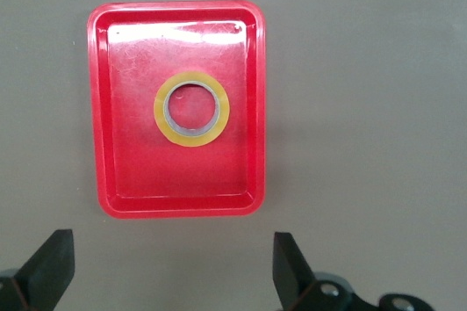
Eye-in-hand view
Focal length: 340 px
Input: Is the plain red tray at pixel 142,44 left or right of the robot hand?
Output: Left
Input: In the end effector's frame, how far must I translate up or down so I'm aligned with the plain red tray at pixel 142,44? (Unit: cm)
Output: Up: 12.9cm
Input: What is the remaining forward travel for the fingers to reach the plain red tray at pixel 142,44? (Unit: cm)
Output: 38.8cm
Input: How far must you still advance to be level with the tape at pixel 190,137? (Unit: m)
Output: 0.341m
